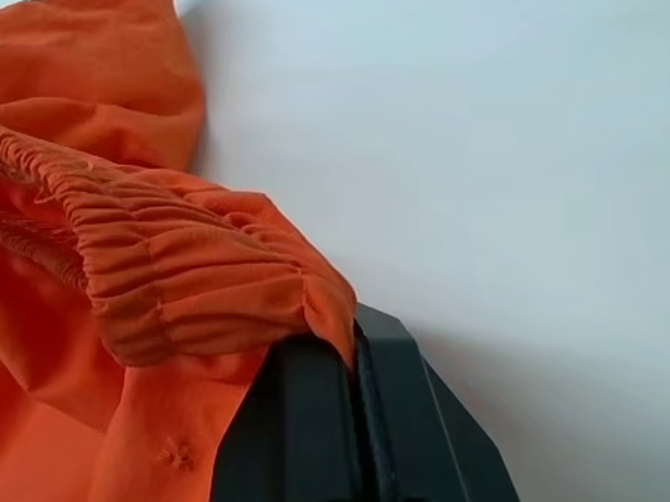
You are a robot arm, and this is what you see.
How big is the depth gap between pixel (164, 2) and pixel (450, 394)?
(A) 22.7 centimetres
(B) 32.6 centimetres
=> A
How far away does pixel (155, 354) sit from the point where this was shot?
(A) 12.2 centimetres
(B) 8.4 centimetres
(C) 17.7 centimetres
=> B
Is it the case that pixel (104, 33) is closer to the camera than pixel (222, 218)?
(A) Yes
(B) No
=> B
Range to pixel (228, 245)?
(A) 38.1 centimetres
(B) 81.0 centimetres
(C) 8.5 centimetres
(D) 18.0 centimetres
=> C
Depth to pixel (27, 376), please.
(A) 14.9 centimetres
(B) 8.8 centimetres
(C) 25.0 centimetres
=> A
